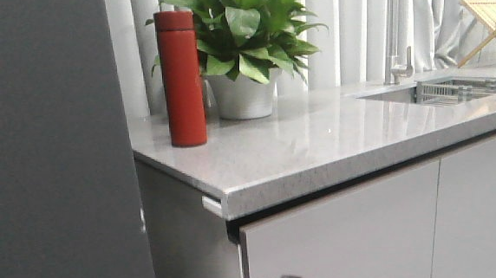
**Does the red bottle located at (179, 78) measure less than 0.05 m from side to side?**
no

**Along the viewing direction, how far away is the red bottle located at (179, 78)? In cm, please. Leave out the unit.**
76.5

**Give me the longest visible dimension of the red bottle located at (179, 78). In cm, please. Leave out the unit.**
23.8

